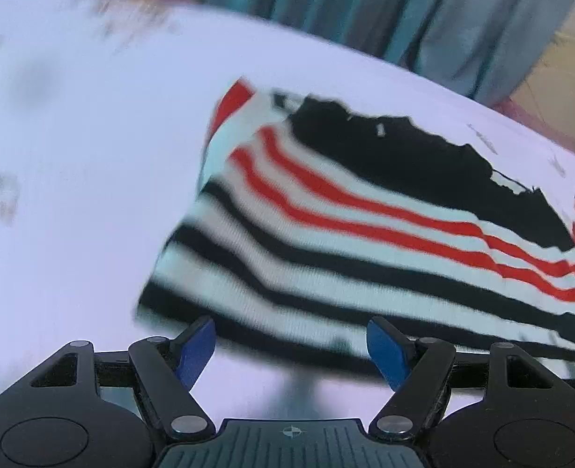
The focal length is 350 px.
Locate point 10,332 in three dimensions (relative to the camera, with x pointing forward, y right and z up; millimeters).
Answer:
(139, -150, -52)

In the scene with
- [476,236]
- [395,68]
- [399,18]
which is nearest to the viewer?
[476,236]

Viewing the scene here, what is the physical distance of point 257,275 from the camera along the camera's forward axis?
7.79 inches

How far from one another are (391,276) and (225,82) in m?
0.257

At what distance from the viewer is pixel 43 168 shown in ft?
0.691

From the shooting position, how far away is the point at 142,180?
0.227 meters

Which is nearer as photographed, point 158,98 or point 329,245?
point 329,245

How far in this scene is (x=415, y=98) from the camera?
17.97 inches

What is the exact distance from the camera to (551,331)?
23.3 cm

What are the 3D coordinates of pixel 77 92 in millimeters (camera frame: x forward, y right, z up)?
(270, -200, 135)

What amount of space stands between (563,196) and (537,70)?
1.427 m

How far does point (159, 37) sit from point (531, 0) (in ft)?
5.010

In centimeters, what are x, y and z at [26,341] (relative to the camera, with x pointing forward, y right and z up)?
(14.1, -13.8, -5.6)

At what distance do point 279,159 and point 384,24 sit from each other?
1422 mm

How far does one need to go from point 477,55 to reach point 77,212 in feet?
5.324

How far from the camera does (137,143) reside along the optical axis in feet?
0.814

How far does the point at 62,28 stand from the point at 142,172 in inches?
12.93

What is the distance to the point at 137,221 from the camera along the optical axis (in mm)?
206

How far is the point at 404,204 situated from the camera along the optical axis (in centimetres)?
26.6

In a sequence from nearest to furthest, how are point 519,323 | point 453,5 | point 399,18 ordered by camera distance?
point 519,323
point 453,5
point 399,18

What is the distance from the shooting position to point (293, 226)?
224 millimetres

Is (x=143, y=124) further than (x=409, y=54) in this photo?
No

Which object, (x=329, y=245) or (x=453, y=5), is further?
(x=453, y=5)
